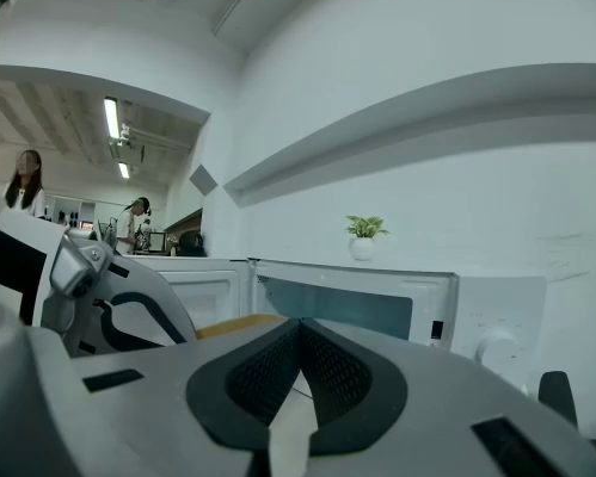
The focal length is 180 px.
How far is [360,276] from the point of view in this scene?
22.8cm

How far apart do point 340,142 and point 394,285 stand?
26.15 inches

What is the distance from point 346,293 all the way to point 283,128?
30.30 inches

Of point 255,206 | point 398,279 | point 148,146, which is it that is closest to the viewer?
point 398,279

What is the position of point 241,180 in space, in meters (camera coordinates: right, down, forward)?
(-0.382, -0.391, 1.158)

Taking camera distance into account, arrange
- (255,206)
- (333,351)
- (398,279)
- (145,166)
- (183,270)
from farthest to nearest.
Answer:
1. (145,166)
2. (255,206)
3. (183,270)
4. (398,279)
5. (333,351)

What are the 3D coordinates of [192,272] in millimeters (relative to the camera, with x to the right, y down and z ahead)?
(-175, 58, 276)

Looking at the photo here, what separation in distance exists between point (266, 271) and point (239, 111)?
1455 millimetres

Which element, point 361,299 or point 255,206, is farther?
point 255,206

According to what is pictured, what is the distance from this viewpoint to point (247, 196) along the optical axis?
1268mm

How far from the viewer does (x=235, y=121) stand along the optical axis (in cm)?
124.5

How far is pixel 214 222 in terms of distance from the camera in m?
1.24

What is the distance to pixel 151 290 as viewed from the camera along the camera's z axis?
12.0 centimetres

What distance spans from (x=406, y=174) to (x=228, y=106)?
159.0 centimetres

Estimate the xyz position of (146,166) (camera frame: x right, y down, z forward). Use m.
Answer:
(-4.131, -1.916, 3.849)

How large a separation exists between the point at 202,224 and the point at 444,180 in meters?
1.62

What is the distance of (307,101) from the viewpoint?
0.67 metres

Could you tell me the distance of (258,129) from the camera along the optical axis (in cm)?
95.1

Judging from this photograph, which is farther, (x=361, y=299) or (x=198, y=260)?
(x=361, y=299)

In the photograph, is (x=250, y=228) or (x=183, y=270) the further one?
(x=250, y=228)

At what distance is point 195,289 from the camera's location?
28.4 cm

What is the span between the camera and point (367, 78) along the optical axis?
1.515ft

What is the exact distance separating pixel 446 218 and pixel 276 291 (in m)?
0.52
